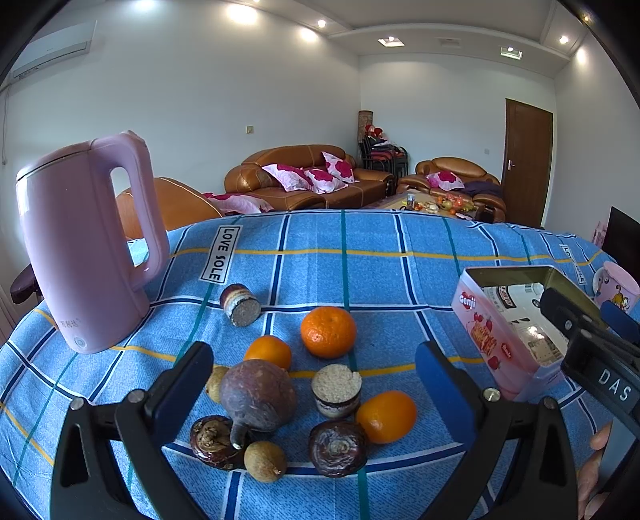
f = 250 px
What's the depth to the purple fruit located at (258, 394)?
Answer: 12.3 centimetres.
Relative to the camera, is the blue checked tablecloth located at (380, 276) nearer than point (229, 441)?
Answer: No.
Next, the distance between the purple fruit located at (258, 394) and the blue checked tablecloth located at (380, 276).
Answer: 20.1 centimetres.
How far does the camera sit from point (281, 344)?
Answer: 18.1 centimetres.
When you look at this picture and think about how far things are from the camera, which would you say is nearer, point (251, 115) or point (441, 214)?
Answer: Point (441, 214).
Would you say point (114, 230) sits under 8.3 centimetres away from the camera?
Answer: No.
